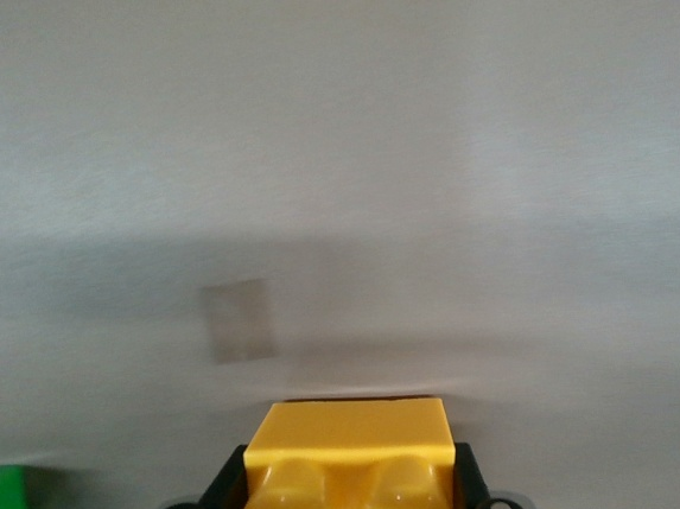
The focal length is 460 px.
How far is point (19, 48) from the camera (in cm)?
15.8
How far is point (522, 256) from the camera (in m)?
0.174
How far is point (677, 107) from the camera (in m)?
0.170
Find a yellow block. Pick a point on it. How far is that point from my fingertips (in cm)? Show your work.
Where the fingertips would meet: at (354, 463), depth ≈ 16.4 cm
Yellow block: at (341, 469), depth ≈ 13.7 cm
Ahead = object depth - fingertip depth = 13.7 - 16.4 = -2.7 cm
Right of the fingertips ≈ -0.2 cm
Down from the fingertips ≈ -0.9 cm
Total distance = √(ahead² + right² + down²) = √((-2.7)² + (-0.2)² + (-0.9)²) = 2.9 cm
